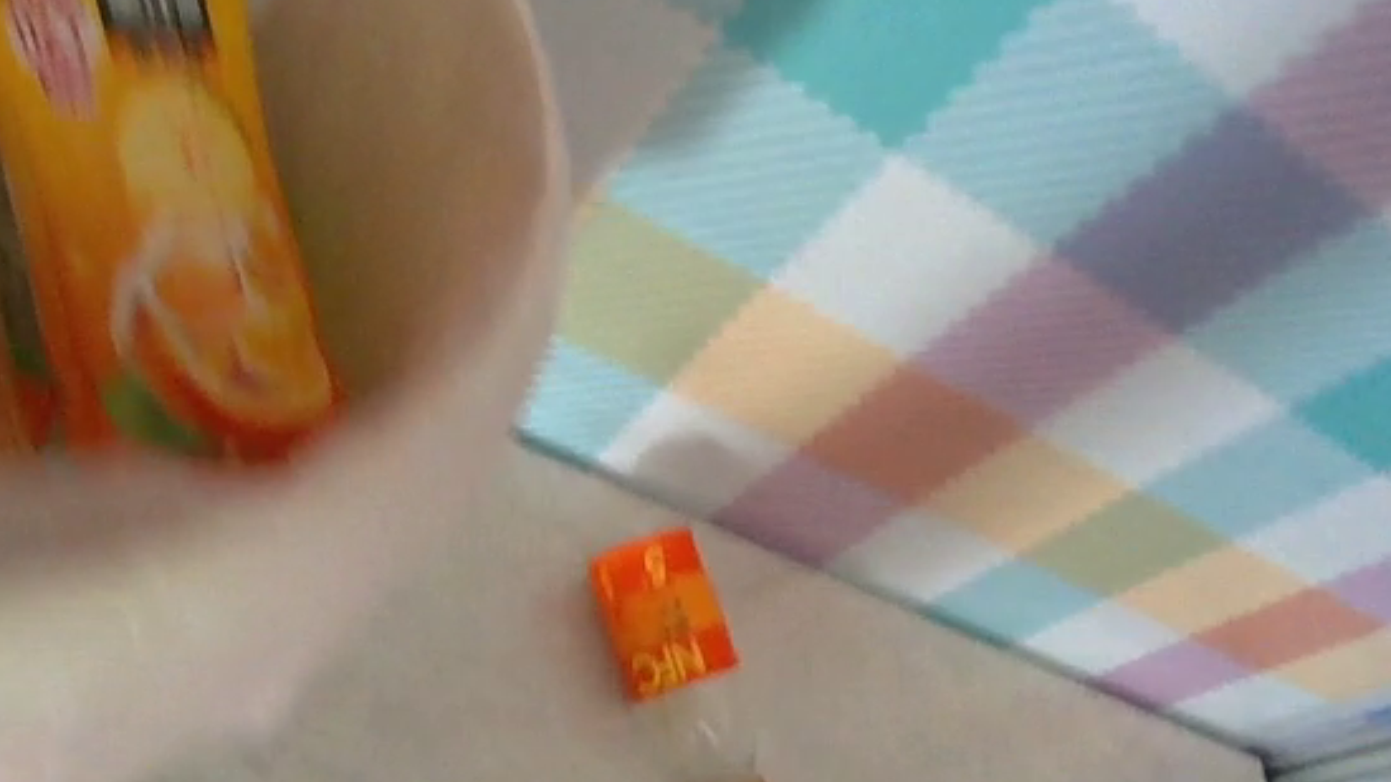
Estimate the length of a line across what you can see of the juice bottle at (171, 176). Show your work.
True size ≈ 5.3 cm
Edge pixels: (14, 212), (268, 154)
Size in the image = √((268 − 14)² + (212 − 154)²) = 261 px
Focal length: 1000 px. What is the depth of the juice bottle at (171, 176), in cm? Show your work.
Depth = focal length × true size / size in the image = 1000 × 5.3 / 261 = 20.3 cm
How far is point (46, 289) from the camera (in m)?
0.21
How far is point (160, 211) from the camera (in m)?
0.21
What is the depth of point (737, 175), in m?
0.41
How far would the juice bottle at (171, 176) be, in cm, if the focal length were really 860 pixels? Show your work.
Depth = focal length × true size / size in the image = 860 × 5.3 / 261 = 17.5 cm
